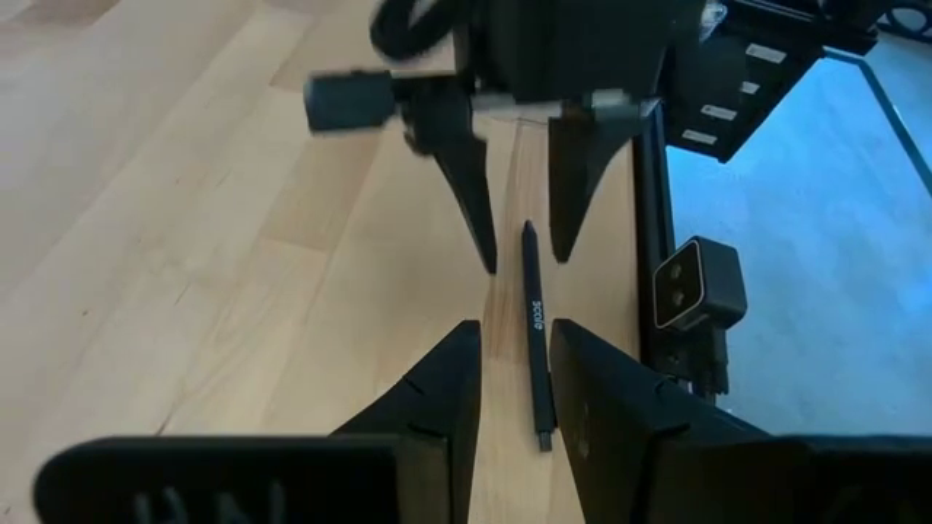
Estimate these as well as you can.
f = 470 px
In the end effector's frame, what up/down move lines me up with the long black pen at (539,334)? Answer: Down: 2.9 inches
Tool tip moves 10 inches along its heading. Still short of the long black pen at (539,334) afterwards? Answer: No
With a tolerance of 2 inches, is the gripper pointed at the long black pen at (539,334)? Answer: No
